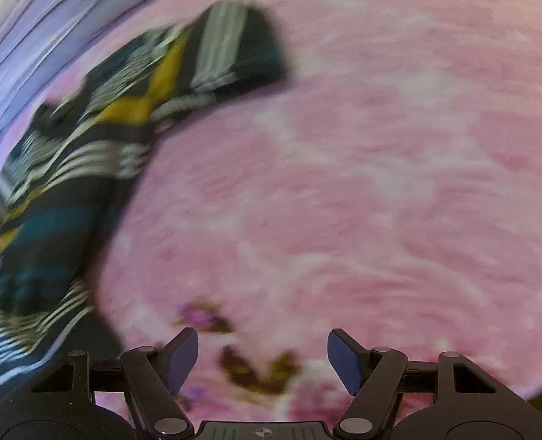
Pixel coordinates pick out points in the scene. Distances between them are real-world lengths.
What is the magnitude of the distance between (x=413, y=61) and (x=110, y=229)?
39.3 centimetres

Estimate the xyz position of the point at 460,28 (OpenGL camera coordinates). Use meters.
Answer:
(0.232, 0.245, -0.289)

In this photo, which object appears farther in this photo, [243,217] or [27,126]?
[27,126]

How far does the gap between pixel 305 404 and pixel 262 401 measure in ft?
0.126

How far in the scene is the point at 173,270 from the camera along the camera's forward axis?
30.6 cm

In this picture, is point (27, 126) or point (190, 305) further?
point (27, 126)

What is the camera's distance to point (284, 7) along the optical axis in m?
0.367

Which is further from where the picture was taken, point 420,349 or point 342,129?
point 342,129

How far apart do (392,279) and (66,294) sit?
0.368m

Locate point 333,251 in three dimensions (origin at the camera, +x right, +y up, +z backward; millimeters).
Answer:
(52, -26, -262)

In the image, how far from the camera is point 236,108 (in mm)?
338

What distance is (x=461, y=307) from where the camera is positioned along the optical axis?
8.50 inches

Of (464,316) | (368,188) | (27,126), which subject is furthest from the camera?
(27,126)

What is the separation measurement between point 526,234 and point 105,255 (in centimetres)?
43.4

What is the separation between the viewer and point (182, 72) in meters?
0.333

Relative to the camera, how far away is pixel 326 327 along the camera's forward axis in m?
0.246

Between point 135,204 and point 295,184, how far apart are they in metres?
0.183

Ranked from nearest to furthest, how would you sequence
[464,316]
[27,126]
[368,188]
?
[464,316]
[368,188]
[27,126]

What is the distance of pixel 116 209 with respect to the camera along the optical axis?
34.8cm

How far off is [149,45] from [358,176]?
39.1 centimetres

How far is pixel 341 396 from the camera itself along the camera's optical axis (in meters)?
0.226

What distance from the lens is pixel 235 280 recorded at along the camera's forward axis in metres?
0.282

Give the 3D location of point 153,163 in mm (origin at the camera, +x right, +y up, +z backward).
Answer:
(-134, 68, -353)
